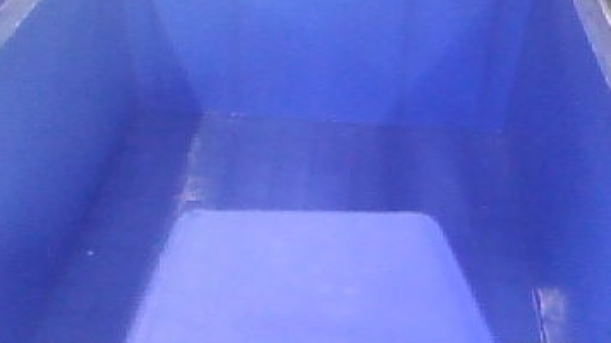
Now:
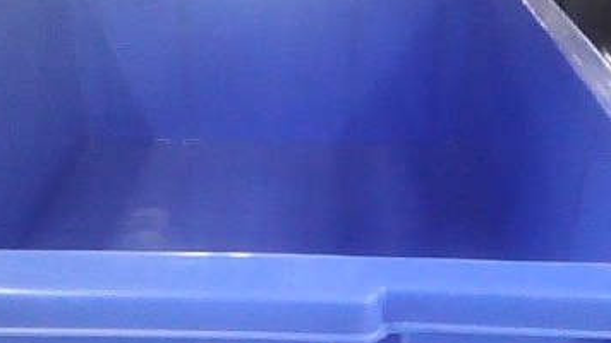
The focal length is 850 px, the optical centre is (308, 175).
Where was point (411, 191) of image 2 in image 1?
[456, 191]
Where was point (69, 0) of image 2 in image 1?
out of view
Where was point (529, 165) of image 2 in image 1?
[579, 213]
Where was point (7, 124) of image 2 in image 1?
[63, 127]
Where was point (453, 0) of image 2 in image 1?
out of view
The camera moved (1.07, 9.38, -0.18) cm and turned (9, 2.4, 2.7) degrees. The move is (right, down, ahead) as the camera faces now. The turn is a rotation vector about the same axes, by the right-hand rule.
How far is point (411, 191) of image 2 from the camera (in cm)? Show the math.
Match in image 1: (456, 191)
Lens distortion: small
Corrected for the turn = (456, 191) rotated by (-9, -2.4, -2.7) degrees = (425, 319)
Disparity in y = 319 − 191 = 128 px
Pixels from centre = 319 − 175 = 144 px
Depth = (focal length × move down − pixels from centre × move ahead) / disparity = (850 × 9.38 − 144 × (-0.18)) / 128 = (7973 − (-25.92)) / 128 = 7998.92 / 128 = 62.5 cm
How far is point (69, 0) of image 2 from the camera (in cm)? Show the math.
Match in image 1: out of view, so can't triangulate
Depth ≈ 65.8 cm
